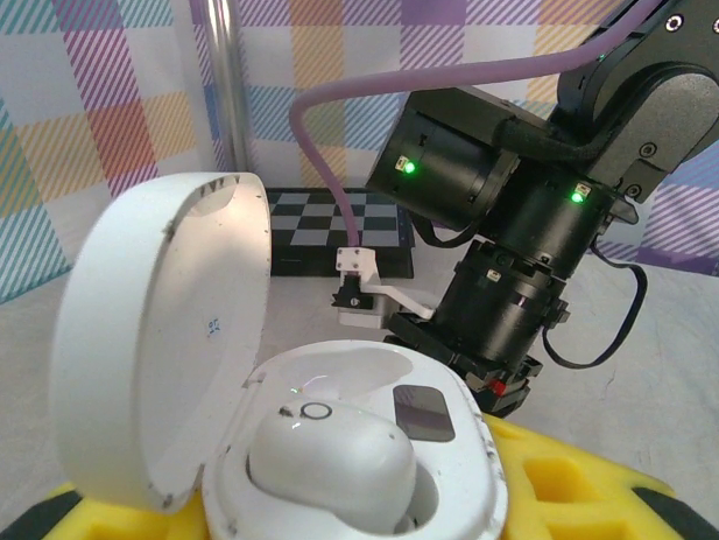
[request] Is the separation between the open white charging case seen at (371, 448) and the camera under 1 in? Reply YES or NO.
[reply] NO.
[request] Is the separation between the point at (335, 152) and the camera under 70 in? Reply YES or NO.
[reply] YES.
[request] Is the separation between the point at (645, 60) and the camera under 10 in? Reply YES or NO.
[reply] YES.
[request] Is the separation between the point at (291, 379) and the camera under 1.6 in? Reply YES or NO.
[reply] NO.
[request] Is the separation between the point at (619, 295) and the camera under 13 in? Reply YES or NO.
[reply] NO.
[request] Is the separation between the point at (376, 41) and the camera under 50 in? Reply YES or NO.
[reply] YES.
